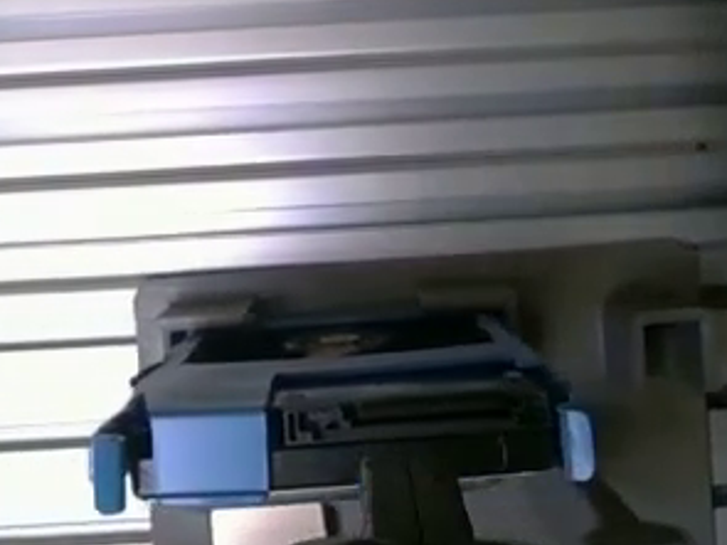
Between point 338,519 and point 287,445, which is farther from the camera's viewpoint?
point 338,519

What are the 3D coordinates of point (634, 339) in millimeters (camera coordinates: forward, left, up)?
(344, -94, -23)

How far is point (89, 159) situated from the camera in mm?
371

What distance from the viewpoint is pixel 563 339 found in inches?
14.98

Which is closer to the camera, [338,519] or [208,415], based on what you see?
[208,415]

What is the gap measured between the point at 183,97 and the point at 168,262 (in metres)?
0.064

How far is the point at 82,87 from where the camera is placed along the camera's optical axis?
1.207 ft

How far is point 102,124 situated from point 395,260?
12.4 cm

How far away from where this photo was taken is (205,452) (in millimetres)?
224

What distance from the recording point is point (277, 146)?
37.2 cm

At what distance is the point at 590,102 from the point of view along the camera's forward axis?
0.375 metres

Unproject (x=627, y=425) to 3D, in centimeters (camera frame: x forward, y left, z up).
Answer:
(38.5, -10.2, -5.9)

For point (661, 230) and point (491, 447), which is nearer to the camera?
point (491, 447)

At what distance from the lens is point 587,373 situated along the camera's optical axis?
1.253 ft

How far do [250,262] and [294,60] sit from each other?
0.079 meters

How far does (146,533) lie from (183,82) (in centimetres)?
17.6

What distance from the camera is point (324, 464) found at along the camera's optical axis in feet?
0.751

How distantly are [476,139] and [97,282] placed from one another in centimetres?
15.6

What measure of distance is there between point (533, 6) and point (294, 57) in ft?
0.308

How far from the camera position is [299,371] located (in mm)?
263

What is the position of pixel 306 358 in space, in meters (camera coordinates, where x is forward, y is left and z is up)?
(0.276, 0.016, -0.024)
